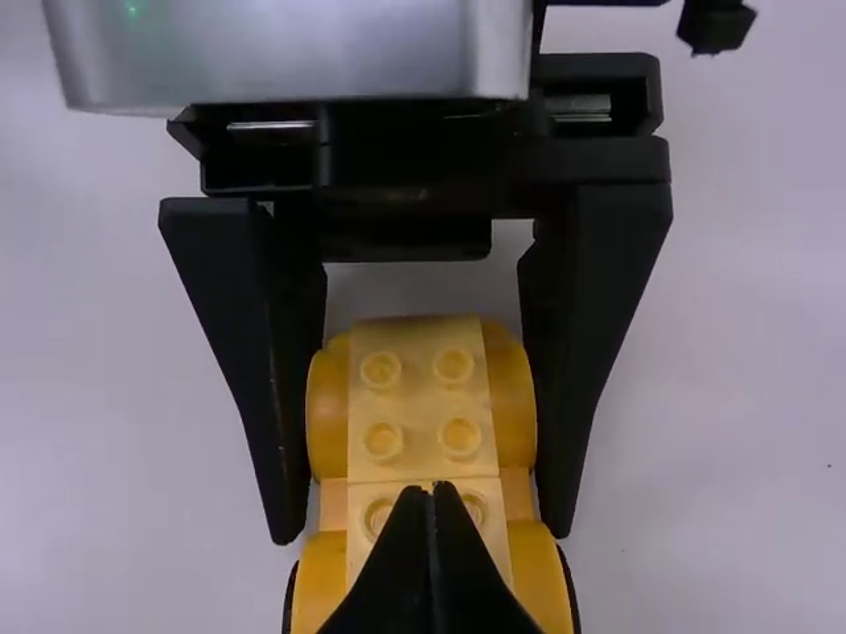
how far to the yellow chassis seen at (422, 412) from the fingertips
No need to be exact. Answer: The yellow chassis seen at (422, 412) is 0.02 metres away.
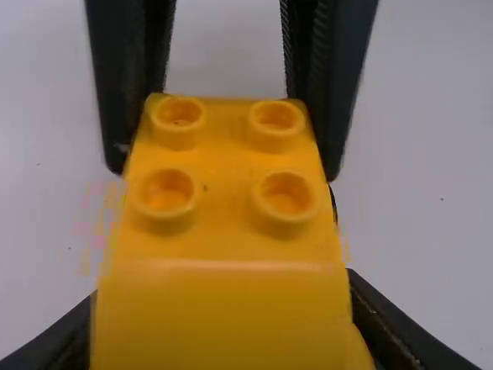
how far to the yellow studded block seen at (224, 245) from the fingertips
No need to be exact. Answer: The yellow studded block seen at (224, 245) is 0.06 metres away.
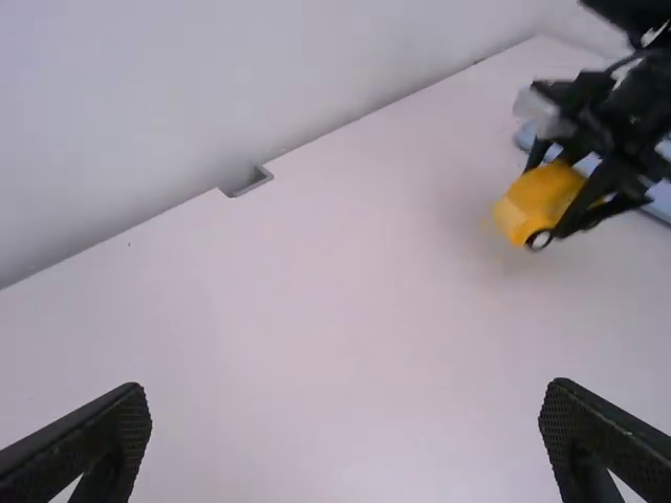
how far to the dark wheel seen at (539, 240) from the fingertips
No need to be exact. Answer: The dark wheel seen at (539, 240) is 0.35 metres away.
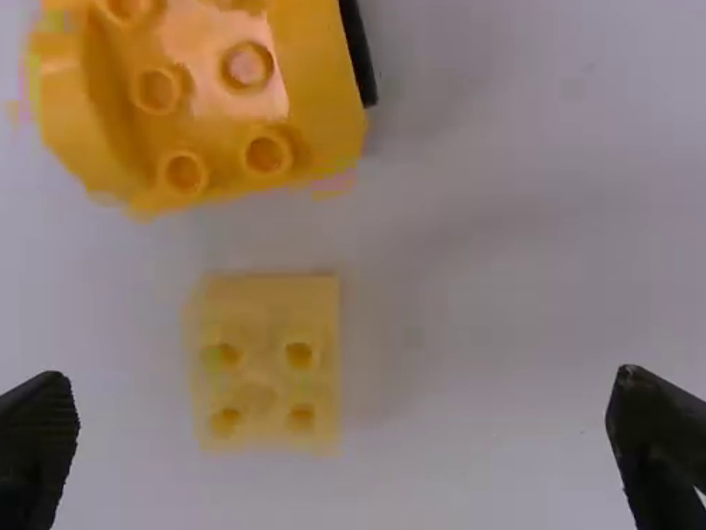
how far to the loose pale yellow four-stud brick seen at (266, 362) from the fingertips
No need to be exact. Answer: The loose pale yellow four-stud brick seen at (266, 362) is 0.03 metres away.
